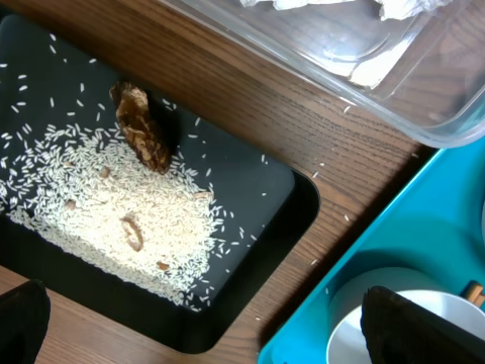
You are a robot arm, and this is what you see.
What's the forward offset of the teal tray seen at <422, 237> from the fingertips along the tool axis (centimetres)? approx. 14.6 cm
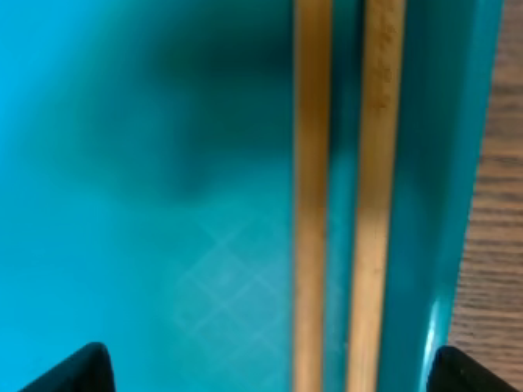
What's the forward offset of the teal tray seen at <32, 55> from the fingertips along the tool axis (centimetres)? approx. 4.7 cm
